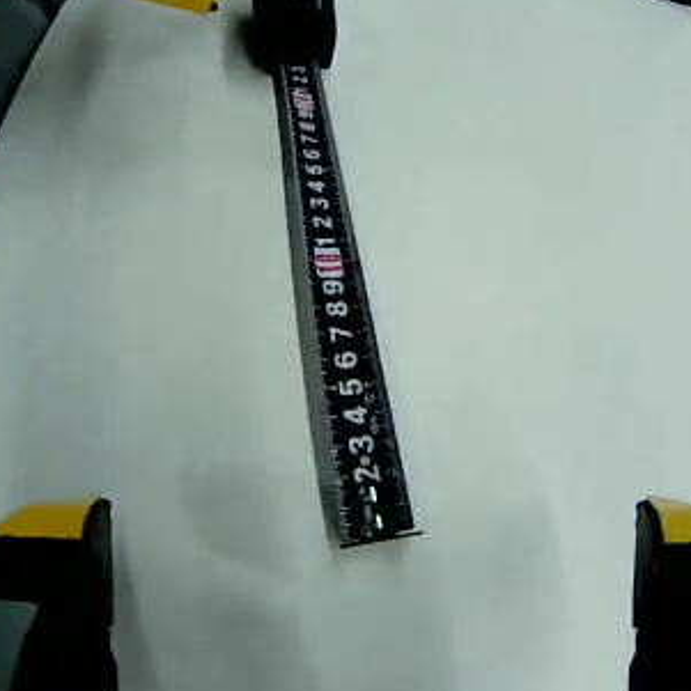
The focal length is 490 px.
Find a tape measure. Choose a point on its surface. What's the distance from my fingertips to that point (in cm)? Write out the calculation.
Where the fingertips would meet: pixel (373, 503), depth ~ 12.5 cm
Tape measure: pixel (363, 478), depth ~ 14.3 cm
Forward = object depth - fingertip depth = 14.3 - 12.5 = 1.8 cm
Right of the fingertips ~ -0.2 cm
Down from the fingertips ~ 0.0 cm
Distance = sqrt(forward**2 + right**2 + down**2) = sqrt(1.8**2 + (-0.2)**2 + 0.0**2) = 1.8 cm
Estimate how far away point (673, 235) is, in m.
0.215
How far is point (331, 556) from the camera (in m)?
0.143
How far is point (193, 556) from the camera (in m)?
0.141
